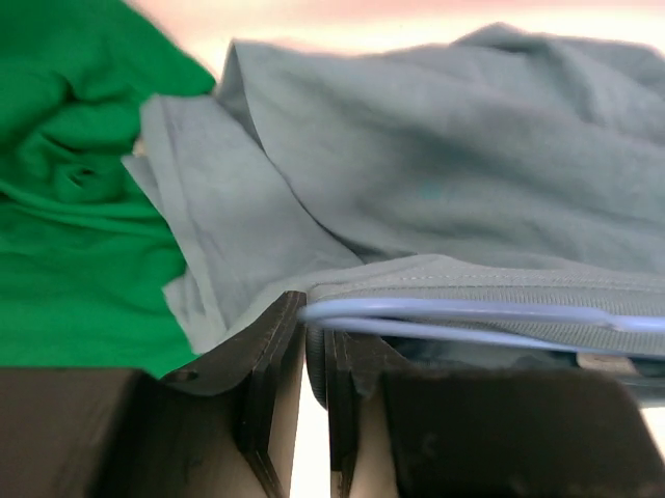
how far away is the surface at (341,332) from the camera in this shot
Approx. 10.4 centimeters
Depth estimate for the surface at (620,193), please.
Approx. 27.6 centimeters
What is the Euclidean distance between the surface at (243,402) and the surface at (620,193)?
Approx. 30.4 centimeters
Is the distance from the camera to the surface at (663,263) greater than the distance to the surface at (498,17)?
No
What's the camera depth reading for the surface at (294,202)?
Approx. 28.6 centimeters
